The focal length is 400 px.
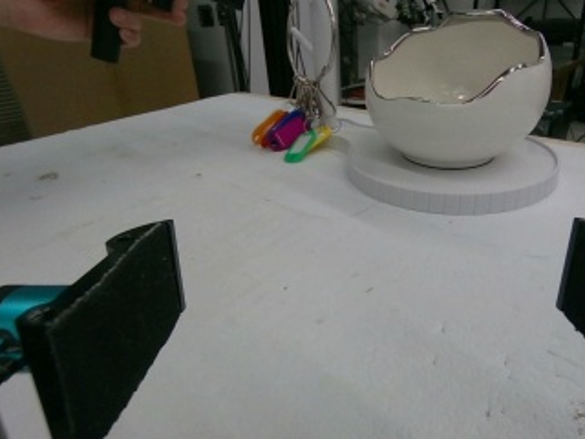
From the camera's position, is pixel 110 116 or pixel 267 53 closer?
pixel 267 53

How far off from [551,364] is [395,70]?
0.849 feet

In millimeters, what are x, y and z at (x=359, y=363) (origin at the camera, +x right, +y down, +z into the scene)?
(28, 59, 163)

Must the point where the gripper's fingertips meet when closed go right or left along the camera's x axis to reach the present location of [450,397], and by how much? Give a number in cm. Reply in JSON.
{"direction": "right", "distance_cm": 4.0}

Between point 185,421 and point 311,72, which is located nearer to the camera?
point 185,421

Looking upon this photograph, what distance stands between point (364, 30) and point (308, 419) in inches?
124.83

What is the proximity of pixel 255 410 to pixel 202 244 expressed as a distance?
132 millimetres

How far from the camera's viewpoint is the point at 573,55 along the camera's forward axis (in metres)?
2.285

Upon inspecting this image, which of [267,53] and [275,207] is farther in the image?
[267,53]

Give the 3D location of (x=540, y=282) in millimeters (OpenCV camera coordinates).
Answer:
(125, 32, 190)

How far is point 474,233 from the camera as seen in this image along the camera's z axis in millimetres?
237

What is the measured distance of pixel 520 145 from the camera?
12.63 inches

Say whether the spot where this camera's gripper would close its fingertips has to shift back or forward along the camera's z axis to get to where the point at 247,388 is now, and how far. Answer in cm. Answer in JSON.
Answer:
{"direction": "forward", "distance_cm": 4.8}

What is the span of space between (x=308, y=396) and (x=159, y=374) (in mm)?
64

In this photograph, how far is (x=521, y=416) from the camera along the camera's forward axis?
0.132 meters

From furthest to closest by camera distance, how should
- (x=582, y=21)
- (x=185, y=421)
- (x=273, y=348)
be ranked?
1. (x=582, y=21)
2. (x=273, y=348)
3. (x=185, y=421)

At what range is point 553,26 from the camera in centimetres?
244.2

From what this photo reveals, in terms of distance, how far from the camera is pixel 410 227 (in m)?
0.251

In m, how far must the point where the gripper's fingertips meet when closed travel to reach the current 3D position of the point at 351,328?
0.082

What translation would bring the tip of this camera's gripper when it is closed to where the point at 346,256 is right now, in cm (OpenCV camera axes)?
(1.3, 1.5, 12.0)

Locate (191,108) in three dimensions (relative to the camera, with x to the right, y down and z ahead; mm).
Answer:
(-157, -174, 638)

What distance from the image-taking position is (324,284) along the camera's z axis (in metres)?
0.210

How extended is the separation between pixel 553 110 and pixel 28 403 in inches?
73.35

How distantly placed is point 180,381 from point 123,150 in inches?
14.44

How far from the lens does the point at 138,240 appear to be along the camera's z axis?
8.1 centimetres

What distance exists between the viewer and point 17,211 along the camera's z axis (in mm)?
344

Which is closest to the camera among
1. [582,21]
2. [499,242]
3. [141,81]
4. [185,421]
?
[185,421]
